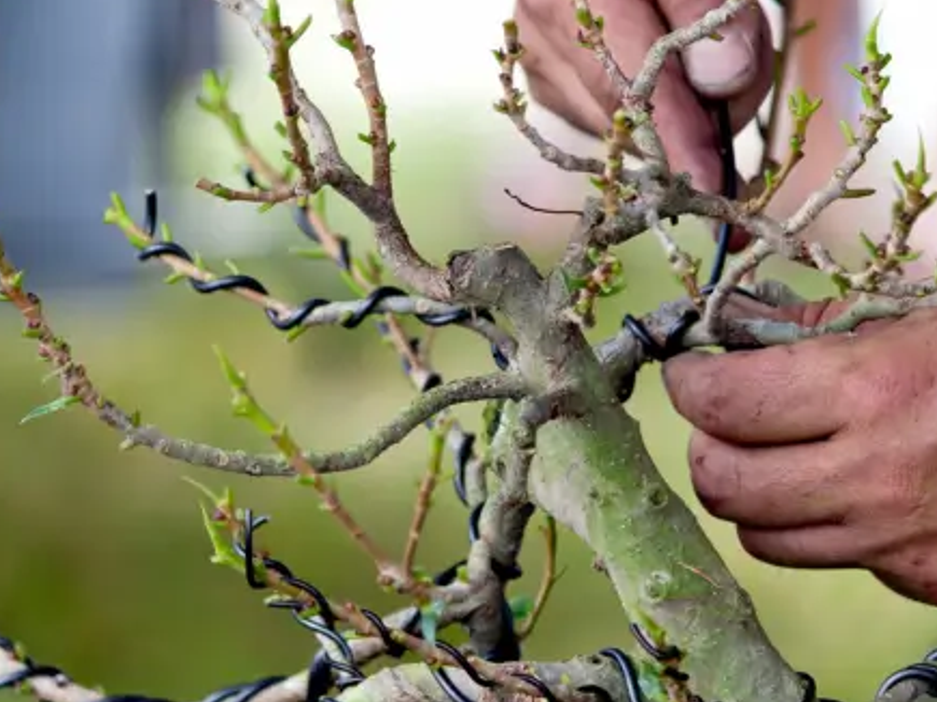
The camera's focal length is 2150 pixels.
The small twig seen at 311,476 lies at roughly 540 millimetres from the camera.
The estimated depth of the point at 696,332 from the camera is 699 millimetres.
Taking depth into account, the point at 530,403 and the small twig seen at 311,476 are 129 millimetres apart.
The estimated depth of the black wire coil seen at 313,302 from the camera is 694 millimetres.
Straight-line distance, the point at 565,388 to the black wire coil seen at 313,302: 90 millimetres.
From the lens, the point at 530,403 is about 655 millimetres away.
